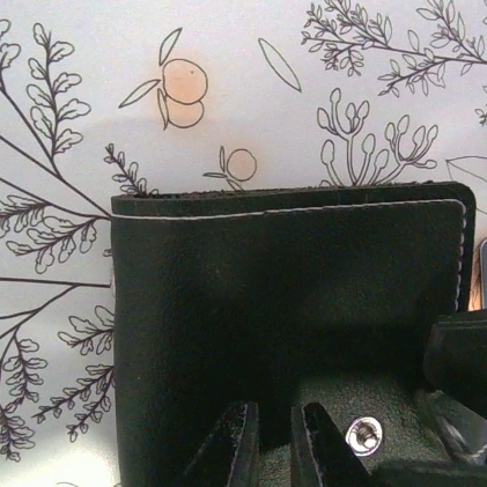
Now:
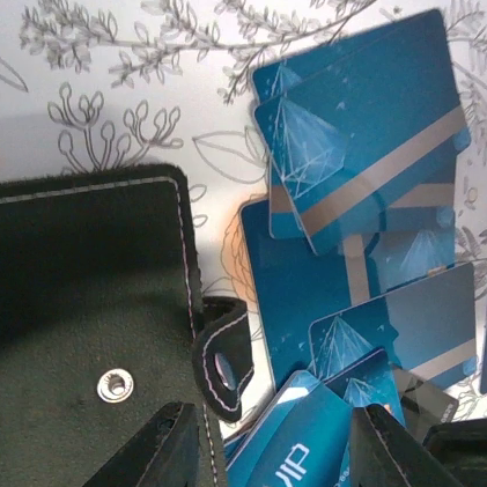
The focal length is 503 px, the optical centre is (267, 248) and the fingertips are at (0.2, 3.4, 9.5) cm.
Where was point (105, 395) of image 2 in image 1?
[354, 446]
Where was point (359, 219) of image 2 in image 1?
out of view
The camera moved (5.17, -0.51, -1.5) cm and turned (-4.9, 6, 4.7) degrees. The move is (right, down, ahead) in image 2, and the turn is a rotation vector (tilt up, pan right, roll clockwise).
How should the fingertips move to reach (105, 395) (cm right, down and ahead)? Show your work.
Same point in image 1: (354, 446)
Lens distortion: small
With the camera's turn undone = (354, 446) rotated by (4.9, -6, -4.7) degrees = (312, 390)
Disparity in x = 312 - 105 = 207 px
Pixels from centre = 312 - 267 = 45 px
Depth = (focal length × move right - pixels from centre × move ahead) / disparity = (503 × 5.17 - 45 × (-1.5)) / 207 = (2600.51 - (-67.5)) / 207 = 2668.01 / 207 = 12.9 cm
Right of the camera = (x - centre x) × depth / focal length = (105 - 267) × 12.9 / 503 = -4.2 cm
Down from the camera = (y - centre y) × depth / focal length = (395 - 248) × 12.9 / 503 = 3.8 cm
From the fingertips = (right, down, depth) - fingertips = (-4.2, 3.8, 12.9) - (0.2, 3.4, 9.5) = (-4.4, 0.4, 3.4) cm
Would closing now pinch that exact spot? no
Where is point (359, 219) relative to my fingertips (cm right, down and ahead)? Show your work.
Same point in image 1: out of view, so can't triangulate
Estimated depth ≈ 17.7 cm
Right of the camera = (x - centre x) × depth / focal length = (359 - 267) × 17.7 / 503 = 3.2 cm
Down from the camera = (y - centre y) × depth / focal length = (219 - 248) × 17.7 / 503 = -1.0 cm
From the fingertips = (right, down, depth) - fingertips = (3.2, -1.0, 17.7) - (0.2, 3.4, 9.5) = (3.0, -4.4, 8.2) cm
Would closing now pinch that exact spot? no
